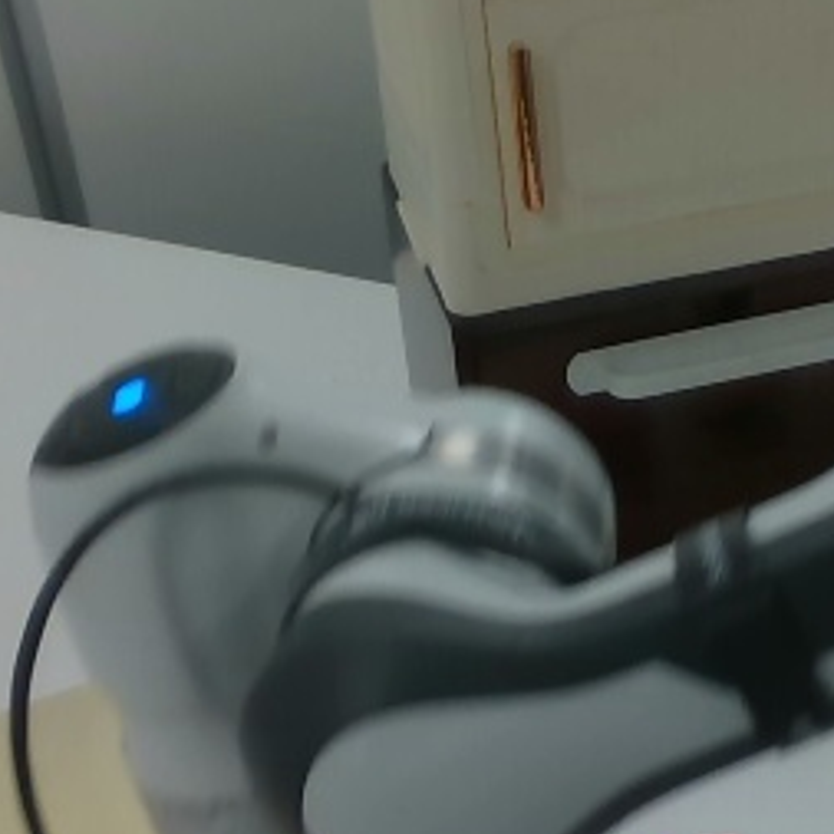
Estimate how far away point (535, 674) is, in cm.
51.8
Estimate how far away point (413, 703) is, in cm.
51.9
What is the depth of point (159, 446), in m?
0.58
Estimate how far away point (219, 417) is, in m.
0.59
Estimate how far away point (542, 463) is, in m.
0.61
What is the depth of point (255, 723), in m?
0.54
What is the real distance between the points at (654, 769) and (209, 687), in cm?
15.9
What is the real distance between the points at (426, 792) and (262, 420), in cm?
13.6
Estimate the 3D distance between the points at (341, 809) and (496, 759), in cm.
4.4
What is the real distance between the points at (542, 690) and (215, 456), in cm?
13.6
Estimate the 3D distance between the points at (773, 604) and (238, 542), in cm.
17.7
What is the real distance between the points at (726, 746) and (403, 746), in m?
0.09
